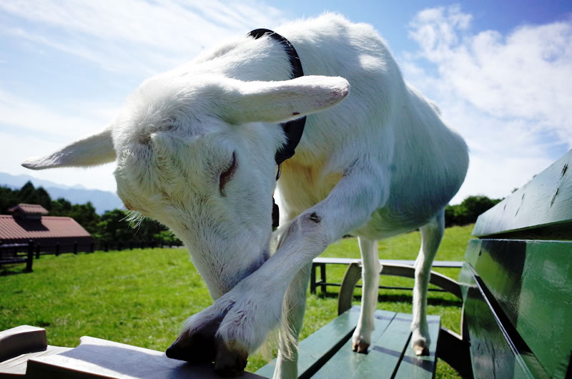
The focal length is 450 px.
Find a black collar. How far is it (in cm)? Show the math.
Location: (289, 126)
Endpoints: (277, 226), (281, 36)
Size in the image = √((281 - 277)² + (226 - 36)²) = 190 px
Real size ≈ 29.7 cm
Depth = focal length × real size / size in the image = 450 × 29.7 / 190 = 70.3 cm
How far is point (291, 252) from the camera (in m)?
0.567
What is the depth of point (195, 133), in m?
0.550
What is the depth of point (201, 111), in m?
0.572
